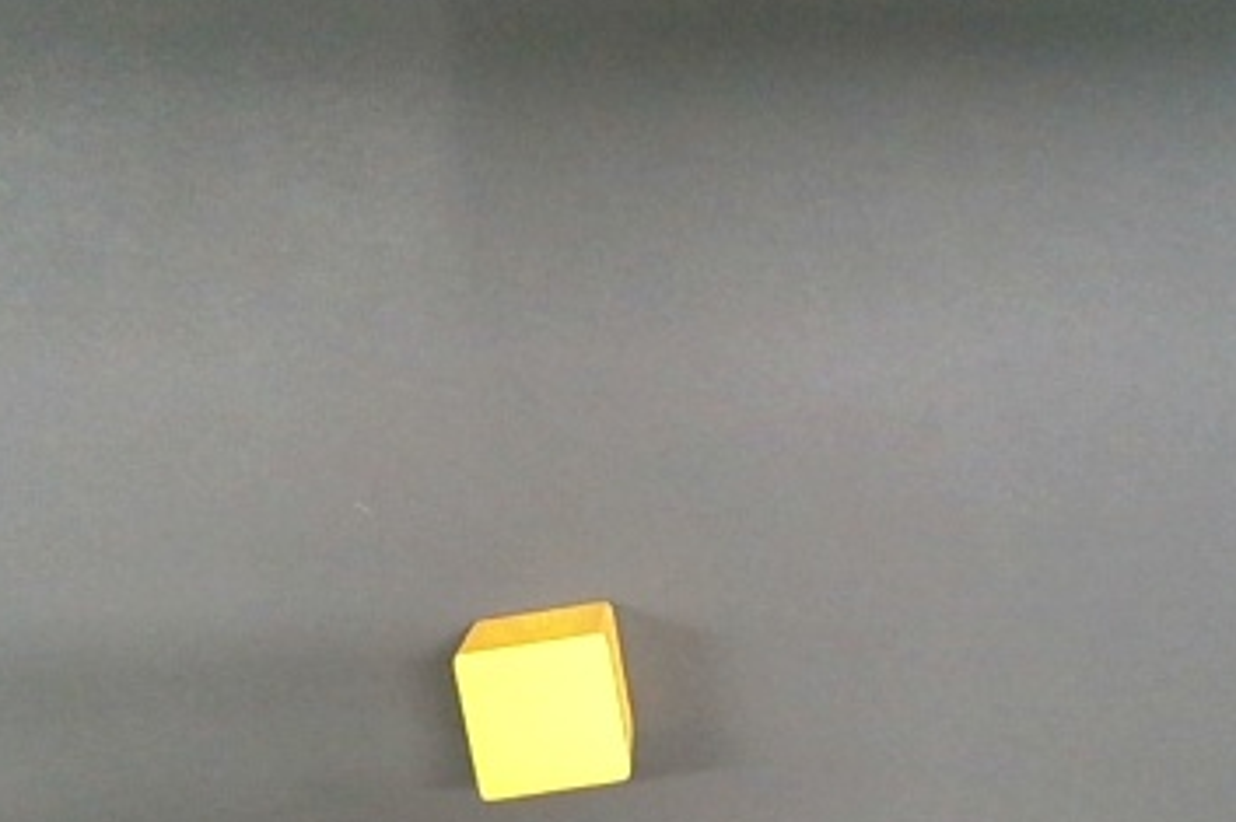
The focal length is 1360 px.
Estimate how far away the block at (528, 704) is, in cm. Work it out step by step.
Physical size: about 5.3 cm
Edge pixels: (461, 714), (627, 690)
Apparent size = sqrt((627 - 461)^2 + (714 - 690)^2) = 168 px
Distance from the camera = focal length * physical size / apparent size = 1360 * 5.3 / 168 = 42.9 cm
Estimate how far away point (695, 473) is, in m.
0.469
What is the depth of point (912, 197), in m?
0.450
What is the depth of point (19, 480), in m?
0.475
